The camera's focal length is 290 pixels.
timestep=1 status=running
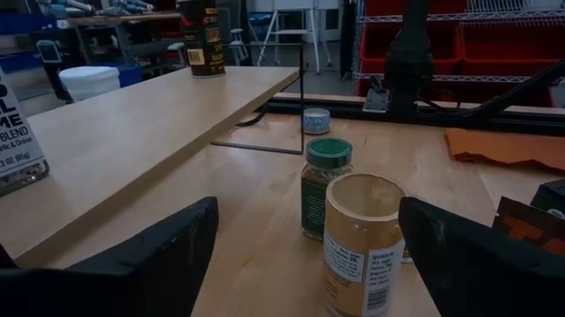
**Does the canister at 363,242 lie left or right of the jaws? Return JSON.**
{"estimate": "right"}

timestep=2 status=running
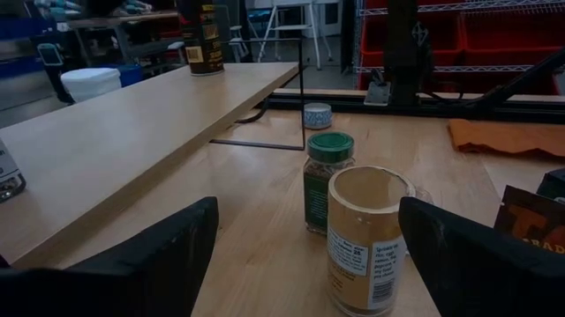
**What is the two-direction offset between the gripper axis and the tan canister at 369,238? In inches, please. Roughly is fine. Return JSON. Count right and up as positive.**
{"right_in": 2, "up_in": -2}

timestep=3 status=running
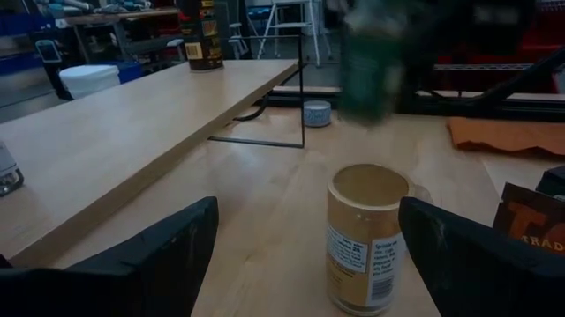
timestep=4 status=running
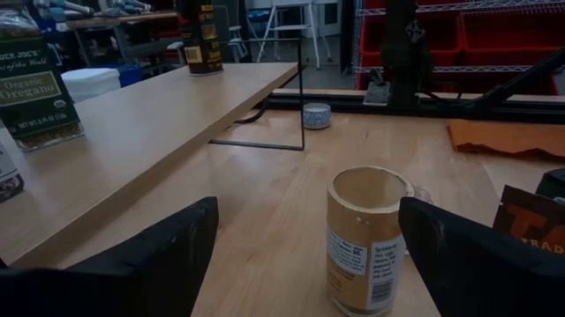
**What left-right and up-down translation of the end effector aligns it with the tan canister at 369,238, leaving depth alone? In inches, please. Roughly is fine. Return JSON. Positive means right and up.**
{"right_in": 2, "up_in": -2}

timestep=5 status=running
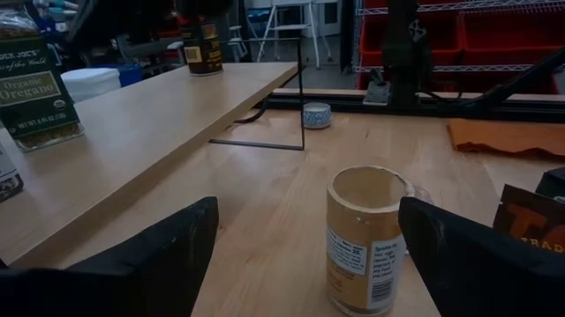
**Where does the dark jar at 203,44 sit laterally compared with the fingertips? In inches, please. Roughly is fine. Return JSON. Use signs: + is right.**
{"right_in": -5}

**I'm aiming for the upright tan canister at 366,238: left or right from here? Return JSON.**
{"estimate": "right"}

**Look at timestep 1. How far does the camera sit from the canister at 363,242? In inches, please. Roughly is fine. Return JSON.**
{"estimate_in": 7}

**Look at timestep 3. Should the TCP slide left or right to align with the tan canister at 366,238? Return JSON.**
{"estimate": "right"}

